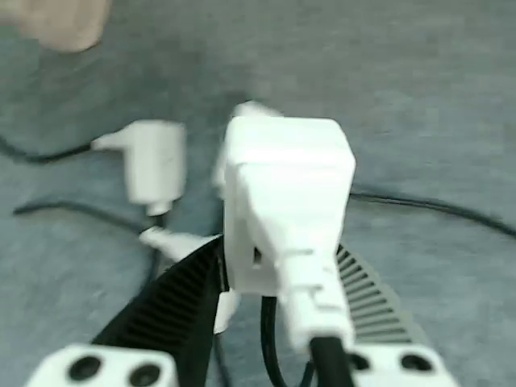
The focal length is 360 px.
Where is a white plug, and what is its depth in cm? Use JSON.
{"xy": [153, 144], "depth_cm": 20.5}
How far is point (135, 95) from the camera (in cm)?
23.9
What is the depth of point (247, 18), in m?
0.22
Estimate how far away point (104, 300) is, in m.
0.25
